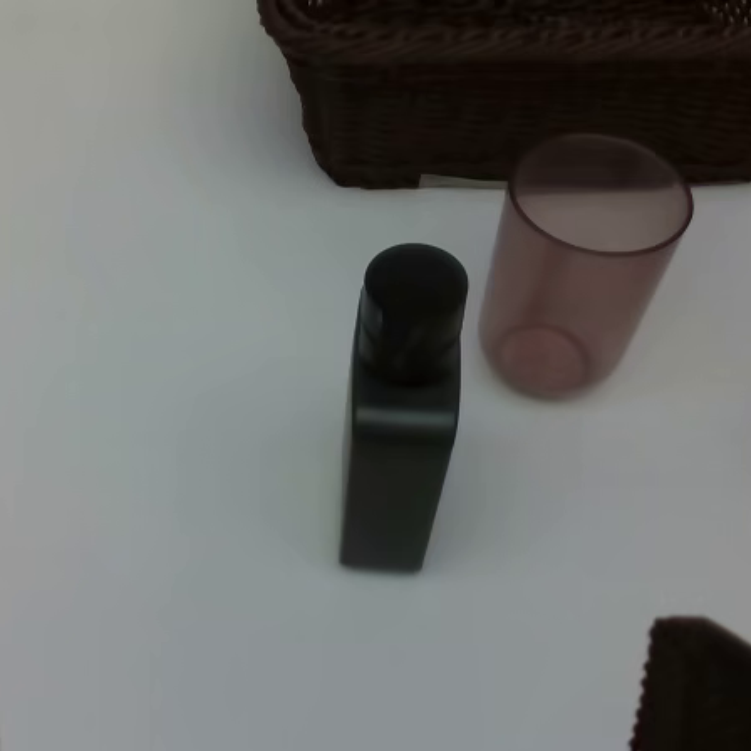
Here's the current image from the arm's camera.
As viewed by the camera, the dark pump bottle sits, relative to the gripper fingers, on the right.
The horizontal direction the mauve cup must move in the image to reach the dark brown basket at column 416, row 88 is left.
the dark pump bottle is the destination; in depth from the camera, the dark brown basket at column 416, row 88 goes closer
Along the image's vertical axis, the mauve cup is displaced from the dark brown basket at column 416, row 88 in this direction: down.
